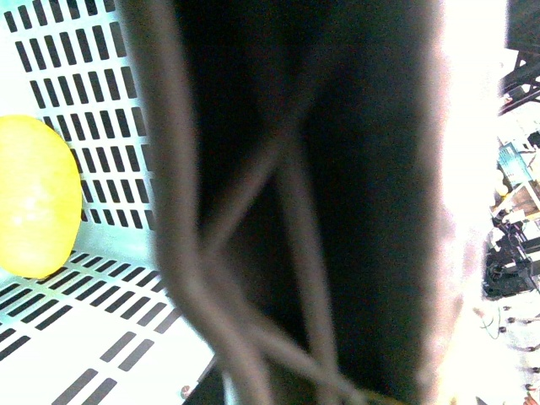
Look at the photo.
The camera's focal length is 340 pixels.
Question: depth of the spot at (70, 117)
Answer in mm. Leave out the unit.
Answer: 261

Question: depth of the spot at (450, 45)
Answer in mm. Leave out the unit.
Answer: 74

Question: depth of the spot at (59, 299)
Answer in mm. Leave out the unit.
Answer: 235

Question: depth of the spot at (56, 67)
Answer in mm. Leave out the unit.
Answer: 248

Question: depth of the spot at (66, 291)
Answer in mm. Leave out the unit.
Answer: 246

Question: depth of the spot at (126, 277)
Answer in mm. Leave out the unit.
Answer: 257

